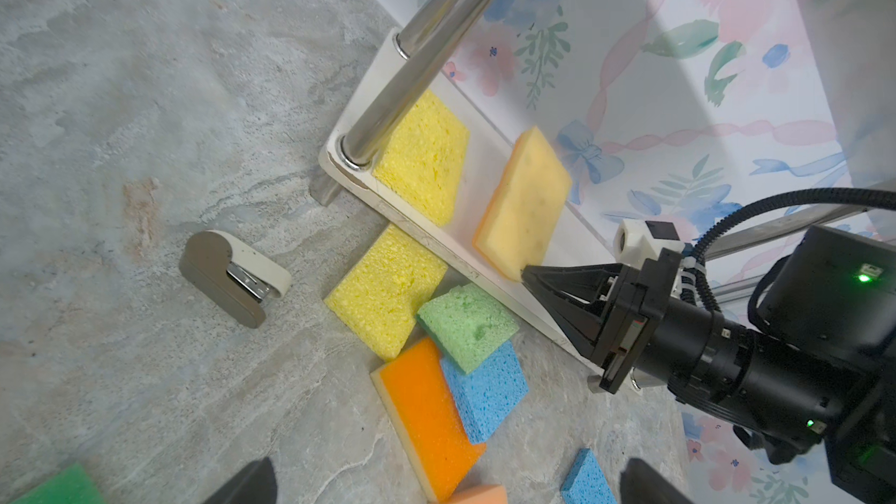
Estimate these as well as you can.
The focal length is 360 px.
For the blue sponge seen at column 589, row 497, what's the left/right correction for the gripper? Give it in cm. 17.6 centimeters right
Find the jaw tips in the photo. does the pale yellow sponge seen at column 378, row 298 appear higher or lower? Higher
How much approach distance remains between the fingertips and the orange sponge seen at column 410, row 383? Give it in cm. 17.5 centimeters
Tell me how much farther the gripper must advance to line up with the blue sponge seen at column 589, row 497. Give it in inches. 8.3 inches
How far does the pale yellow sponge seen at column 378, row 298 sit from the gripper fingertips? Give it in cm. 23.3 centimeters
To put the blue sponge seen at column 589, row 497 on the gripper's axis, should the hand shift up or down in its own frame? Down
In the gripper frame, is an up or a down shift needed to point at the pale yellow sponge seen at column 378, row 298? Down
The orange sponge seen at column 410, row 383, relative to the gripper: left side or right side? Left
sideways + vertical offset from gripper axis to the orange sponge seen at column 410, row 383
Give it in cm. 2.8 centimeters left; 13.0 centimeters down
